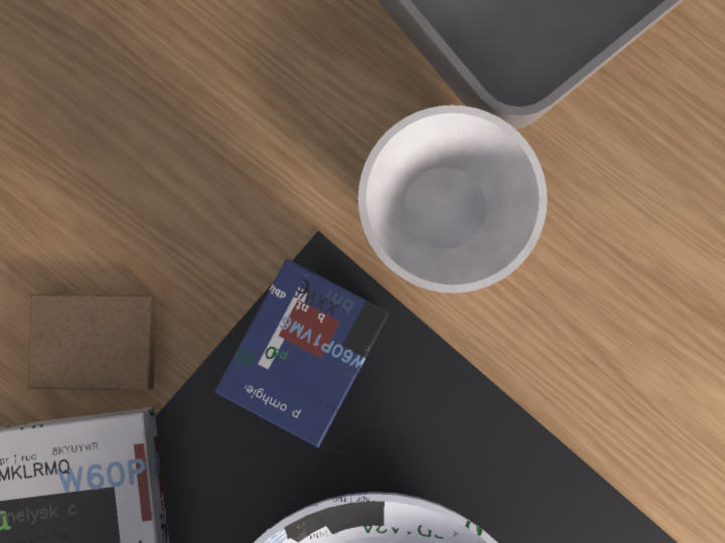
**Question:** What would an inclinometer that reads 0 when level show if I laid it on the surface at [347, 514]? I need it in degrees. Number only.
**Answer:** 53

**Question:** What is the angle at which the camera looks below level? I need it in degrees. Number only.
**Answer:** 88

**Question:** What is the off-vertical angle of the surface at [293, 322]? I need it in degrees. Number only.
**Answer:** 90

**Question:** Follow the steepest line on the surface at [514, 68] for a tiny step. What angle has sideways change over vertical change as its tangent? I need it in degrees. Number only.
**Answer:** 90

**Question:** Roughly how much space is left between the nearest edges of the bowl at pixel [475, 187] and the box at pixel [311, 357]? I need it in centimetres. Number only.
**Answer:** 1.6

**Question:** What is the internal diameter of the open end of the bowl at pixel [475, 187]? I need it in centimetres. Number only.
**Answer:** 7.6

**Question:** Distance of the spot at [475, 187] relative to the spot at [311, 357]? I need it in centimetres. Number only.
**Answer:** 14.5

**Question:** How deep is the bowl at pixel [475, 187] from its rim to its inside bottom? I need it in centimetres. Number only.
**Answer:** 3.2

